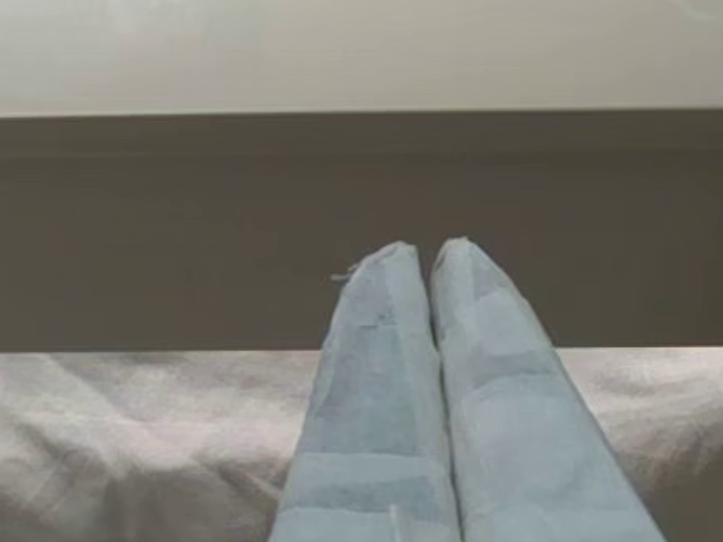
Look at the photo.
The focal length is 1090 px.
* **pixel (x=653, y=254) camera distance (centimeters):** 36
* **pixel (x=69, y=153) to pixel (x=666, y=306) dist (centimeters):** 20
* **which nearer pixel (x=138, y=500) vs pixel (x=368, y=93):** pixel (x=368, y=93)
* **pixel (x=240, y=126) depth (from camera) (centimeters):** 33
